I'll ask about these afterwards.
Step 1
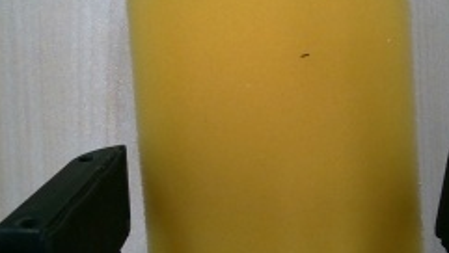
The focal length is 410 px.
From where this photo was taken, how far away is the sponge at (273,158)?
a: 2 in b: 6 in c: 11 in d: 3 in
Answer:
d
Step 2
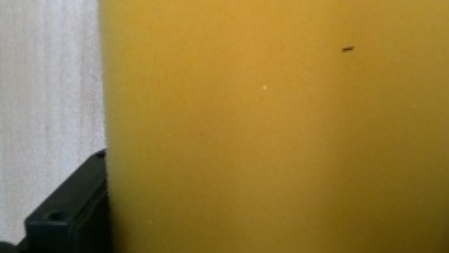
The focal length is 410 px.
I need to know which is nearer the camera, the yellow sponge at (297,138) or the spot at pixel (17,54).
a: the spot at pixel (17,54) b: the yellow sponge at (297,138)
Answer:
b
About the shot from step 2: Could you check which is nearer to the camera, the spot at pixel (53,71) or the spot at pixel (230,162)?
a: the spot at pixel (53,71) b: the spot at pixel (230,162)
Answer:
b
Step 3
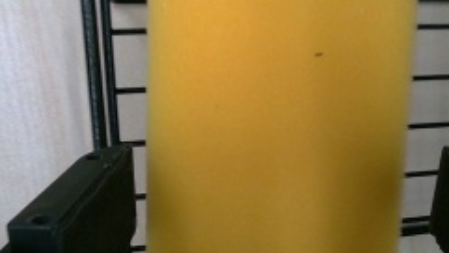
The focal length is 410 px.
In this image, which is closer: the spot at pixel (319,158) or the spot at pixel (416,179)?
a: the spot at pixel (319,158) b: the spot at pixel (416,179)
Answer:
a
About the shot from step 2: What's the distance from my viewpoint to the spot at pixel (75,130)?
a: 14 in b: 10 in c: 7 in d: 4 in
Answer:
d
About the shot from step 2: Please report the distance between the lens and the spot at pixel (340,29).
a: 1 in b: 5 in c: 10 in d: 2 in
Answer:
d
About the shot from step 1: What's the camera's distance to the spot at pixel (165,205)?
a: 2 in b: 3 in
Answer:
b
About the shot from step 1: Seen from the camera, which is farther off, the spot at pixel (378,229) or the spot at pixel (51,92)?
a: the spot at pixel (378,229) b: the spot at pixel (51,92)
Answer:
b
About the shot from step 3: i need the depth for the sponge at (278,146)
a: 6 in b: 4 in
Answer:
b
